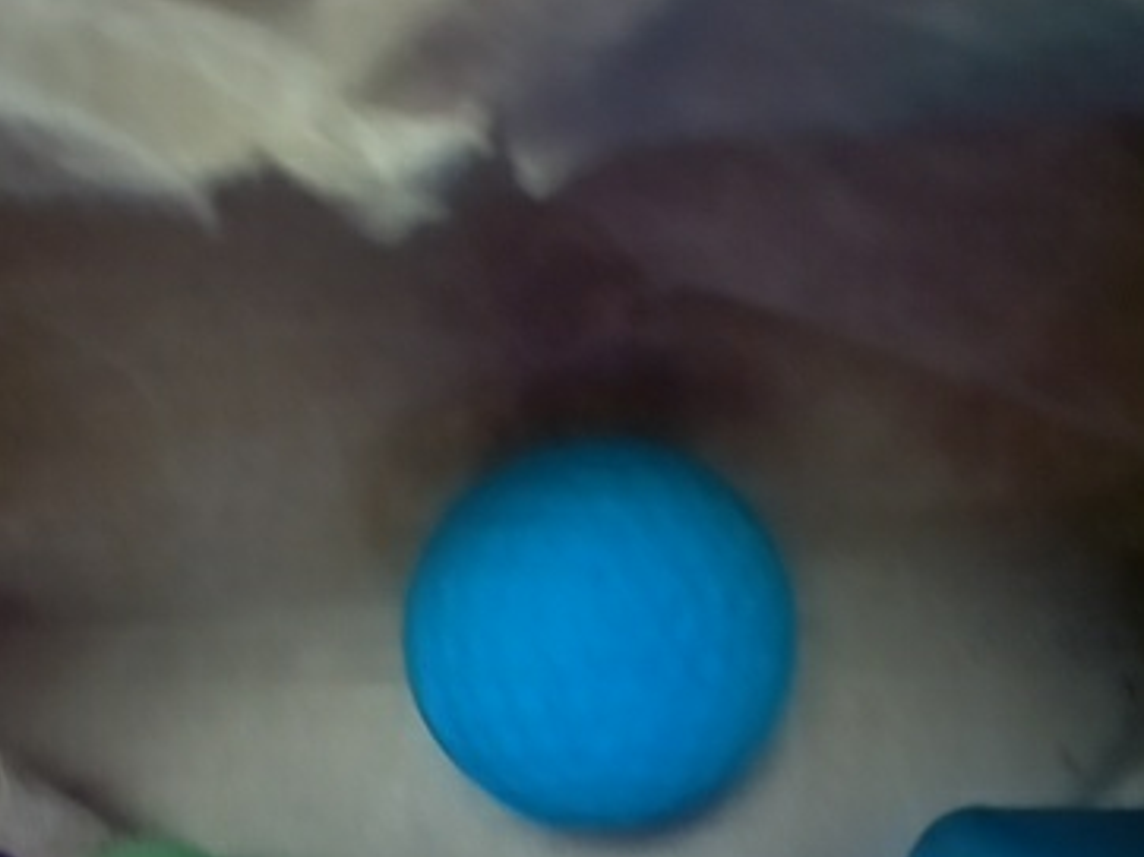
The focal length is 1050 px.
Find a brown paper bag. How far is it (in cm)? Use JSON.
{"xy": [102, 64], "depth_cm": 5.0}
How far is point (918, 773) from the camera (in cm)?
12.1
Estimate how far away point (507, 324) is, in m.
0.109
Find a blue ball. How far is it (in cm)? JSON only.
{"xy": [598, 637], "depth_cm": 9.7}
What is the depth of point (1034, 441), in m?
0.119
